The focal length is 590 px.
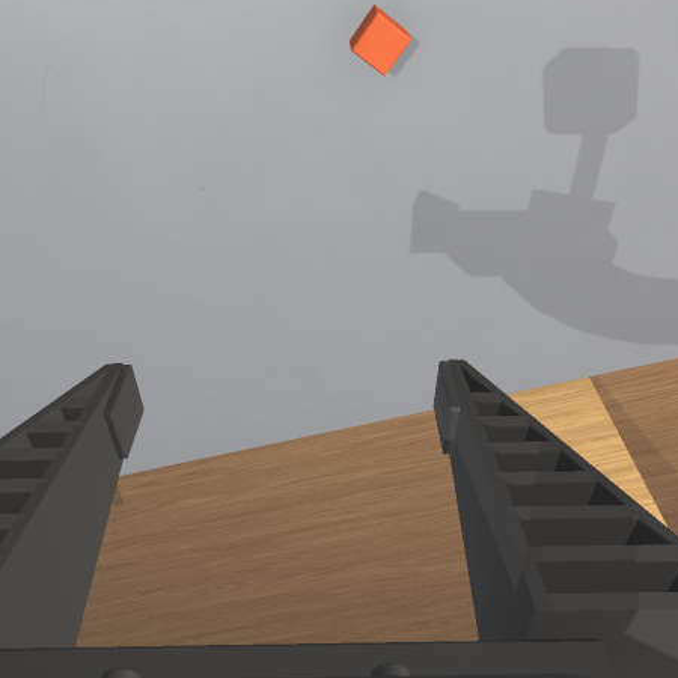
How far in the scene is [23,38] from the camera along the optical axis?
365mm

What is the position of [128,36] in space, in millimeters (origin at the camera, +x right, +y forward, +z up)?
(-135, 366, 194)

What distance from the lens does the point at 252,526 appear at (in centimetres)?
240.7

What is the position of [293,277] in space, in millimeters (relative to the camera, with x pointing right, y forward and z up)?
(-39, 491, 52)

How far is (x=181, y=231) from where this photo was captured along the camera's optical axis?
45.9cm

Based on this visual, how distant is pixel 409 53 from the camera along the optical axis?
1.239ft

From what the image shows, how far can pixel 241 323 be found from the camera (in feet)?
1.71

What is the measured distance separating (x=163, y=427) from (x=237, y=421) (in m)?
0.08

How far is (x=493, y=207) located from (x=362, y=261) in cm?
11.2

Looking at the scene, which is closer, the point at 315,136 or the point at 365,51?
the point at 365,51

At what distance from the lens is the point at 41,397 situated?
0.57m

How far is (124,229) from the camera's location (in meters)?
0.46

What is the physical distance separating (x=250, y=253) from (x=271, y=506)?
78.51 inches

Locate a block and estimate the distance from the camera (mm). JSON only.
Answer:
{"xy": [378, 39], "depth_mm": 347}

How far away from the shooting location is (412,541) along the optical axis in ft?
8.24

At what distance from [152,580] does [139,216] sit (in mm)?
2579
